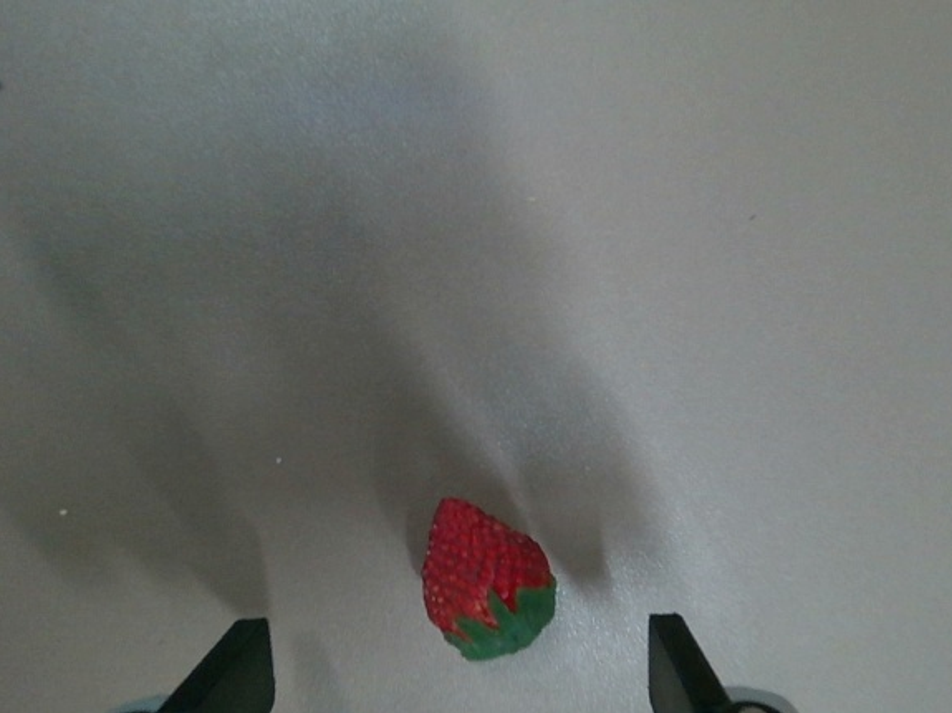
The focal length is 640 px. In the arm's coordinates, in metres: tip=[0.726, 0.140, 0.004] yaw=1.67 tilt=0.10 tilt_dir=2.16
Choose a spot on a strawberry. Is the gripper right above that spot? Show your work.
Strawberry: at (487, 574)
Where the gripper would land: (462, 632)
Gap right in the image ~ 0.005 m
Gap up in the image ~ 0.022 m
Image right, in the arm's axes = (cos(yaw), sin(yaw)) = (cos(1.67), sin(1.67)) = (-0.099, 0.995)
Image up, in the arm's axes = (-sin(yaw), cos(yaw)) = (-0.995, -0.099)
Move = gap right * image right + gap up * image up = 0.005 * (-0.099, 0.995) + 0.022 * (-0.995, -0.099) = (-0.022, 0.003) m
New position = tip + move = (0.726, 0.140) + (-0.022, 0.003) = (0.704, 0.143) m
Distance to move = sqrt((-0.022)**2 + 0.003**2) = 0.022 m
Lined up (within 0.02 m)? 0.022 >= 0.02, so no
